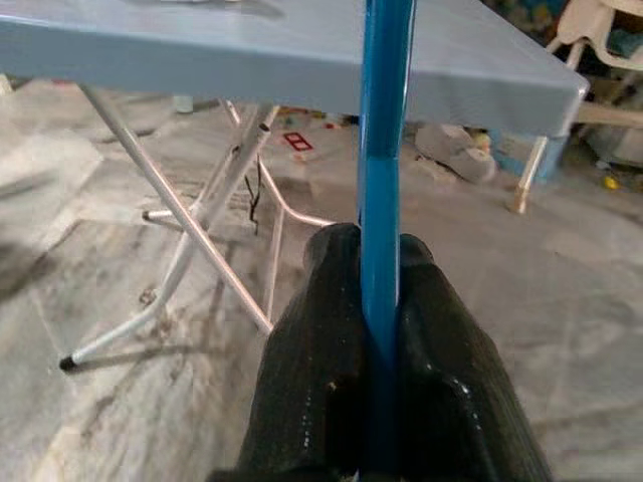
What's farther from the viewpoint: the spot at (599,406) or the spot at (310,75)?
Answer: The spot at (599,406).
Would you say the spot at (396,119) is behind the spot at (96,374), depth-wise, from the camera's view? (Y/N)
Answer: N.
Would you say the spot at (143,432) or the spot at (552,83) is farther from the camera?
Answer: The spot at (143,432).
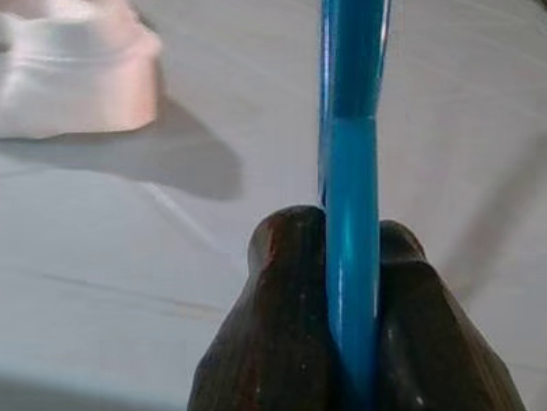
What's farther from the viewpoint: the spot at (48,407) or the spot at (334,367)?
Answer: The spot at (48,407).
Would you say the spot at (33,134) is behind the spot at (216,6), depth-wise, from the camera's view? (Y/N)
Answer: N.
Would you say the spot at (467,71) or the spot at (459,169) is farther from the camera?
Answer: The spot at (467,71).
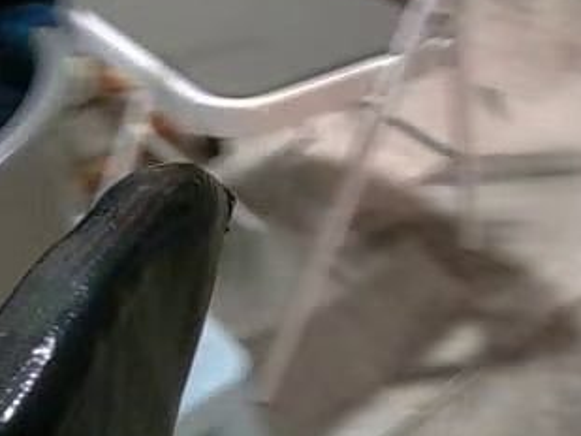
What's farther from the viewpoint: the spot at (198,295) or the spot at (322,6)?
Answer: The spot at (322,6).
Would you say the spot at (94,220) is behind the spot at (138,81), depth-wise, from the camera's view? (Y/N)
Answer: N.
Would you say the spot at (109,271) or the spot at (168,70) is farther from the camera?
Answer: The spot at (168,70).
